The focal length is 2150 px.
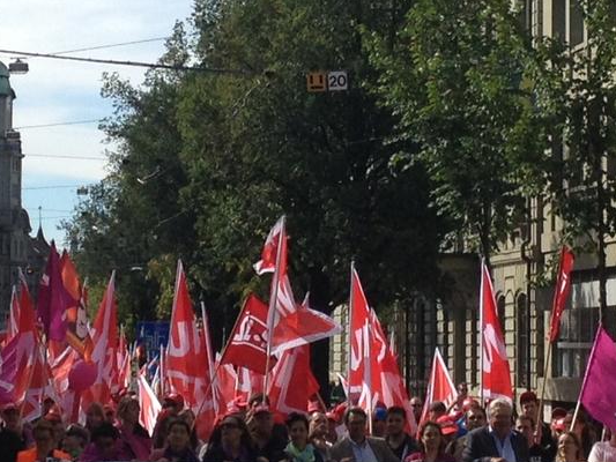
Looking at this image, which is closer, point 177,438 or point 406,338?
point 177,438

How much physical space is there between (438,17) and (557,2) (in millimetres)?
16474

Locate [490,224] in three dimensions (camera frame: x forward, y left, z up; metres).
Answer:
(37.53, -3.17, 0.11)

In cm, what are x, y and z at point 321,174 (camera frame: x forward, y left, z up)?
(5418, -35, 141)

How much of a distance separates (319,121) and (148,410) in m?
29.6

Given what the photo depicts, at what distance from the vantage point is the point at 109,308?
25257 millimetres

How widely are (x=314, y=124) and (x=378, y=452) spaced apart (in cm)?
3742

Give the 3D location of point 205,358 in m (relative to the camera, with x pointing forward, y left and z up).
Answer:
(24.74, 1.18, -1.46)

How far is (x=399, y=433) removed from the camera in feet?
58.7

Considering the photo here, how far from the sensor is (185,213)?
230 feet

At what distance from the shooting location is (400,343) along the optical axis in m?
69.5

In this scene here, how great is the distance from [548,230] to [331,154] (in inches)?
248

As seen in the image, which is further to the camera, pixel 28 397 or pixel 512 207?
pixel 512 207

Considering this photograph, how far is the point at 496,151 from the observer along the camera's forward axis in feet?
103

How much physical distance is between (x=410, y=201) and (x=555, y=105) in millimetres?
23631

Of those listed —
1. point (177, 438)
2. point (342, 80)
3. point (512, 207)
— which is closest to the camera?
point (177, 438)

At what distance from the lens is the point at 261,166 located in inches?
2144

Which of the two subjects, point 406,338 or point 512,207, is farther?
point 406,338

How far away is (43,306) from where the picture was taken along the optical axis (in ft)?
101

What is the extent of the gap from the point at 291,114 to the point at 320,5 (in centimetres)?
290

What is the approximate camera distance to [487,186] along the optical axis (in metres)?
33.7

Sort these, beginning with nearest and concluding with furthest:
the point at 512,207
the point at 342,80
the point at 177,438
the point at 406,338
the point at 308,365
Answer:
the point at 177,438
the point at 308,365
the point at 512,207
the point at 342,80
the point at 406,338

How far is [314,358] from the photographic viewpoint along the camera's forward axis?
6053cm
